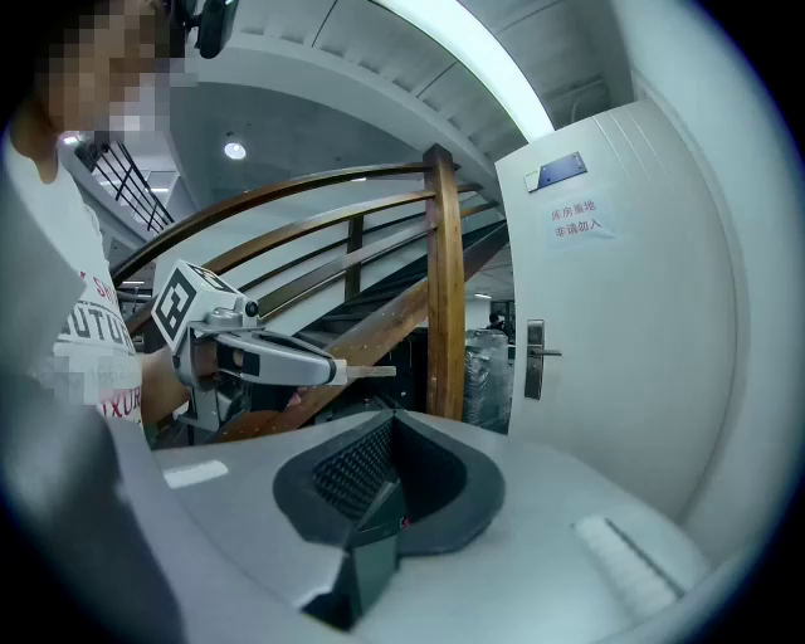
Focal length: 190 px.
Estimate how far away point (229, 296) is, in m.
0.160
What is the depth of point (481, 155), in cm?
123.2
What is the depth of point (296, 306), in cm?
194.1
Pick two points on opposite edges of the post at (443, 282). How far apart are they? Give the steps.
Actual size ≈ 20.5 cm
Endpoints: (428, 282), (463, 282)
Apparent size = 463 − 428 = 35 px
